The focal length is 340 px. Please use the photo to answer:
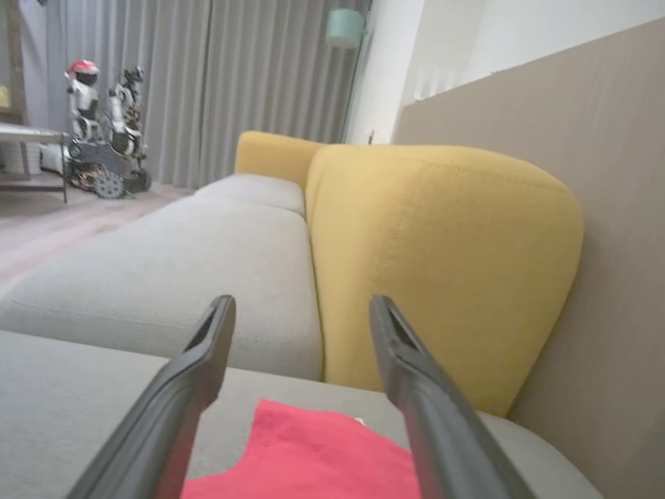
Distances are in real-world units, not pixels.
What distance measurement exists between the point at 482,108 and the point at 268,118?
9.175 ft

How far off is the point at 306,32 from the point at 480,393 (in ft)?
11.519

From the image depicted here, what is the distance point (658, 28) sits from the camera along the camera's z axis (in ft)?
1.591

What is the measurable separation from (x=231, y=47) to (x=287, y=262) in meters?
3.090

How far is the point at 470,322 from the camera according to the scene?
0.498m

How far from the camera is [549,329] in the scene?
0.524 metres

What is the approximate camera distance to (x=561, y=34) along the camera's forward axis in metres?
1.093

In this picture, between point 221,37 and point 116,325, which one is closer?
point 116,325

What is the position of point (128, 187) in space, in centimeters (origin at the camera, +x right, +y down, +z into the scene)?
(-161.6, -49.7, 261.4)

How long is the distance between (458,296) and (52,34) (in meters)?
4.248

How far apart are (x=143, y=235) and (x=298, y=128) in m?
2.871

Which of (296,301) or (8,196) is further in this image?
(8,196)

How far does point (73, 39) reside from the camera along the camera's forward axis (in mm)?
3013

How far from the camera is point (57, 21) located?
116.63 inches

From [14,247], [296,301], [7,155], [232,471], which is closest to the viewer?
[232,471]

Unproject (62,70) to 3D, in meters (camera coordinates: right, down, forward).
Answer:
(-2.534, -1.701, 3.061)

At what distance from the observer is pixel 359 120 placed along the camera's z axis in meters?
2.690

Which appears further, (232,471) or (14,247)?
(14,247)

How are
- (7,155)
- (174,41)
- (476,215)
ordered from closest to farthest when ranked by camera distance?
(476,215)
(7,155)
(174,41)

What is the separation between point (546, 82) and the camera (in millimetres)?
696

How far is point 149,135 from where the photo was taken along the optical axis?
3289 millimetres

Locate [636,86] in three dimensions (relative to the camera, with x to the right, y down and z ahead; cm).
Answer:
(41.3, -22.1, 50.4)

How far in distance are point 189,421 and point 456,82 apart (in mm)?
1871
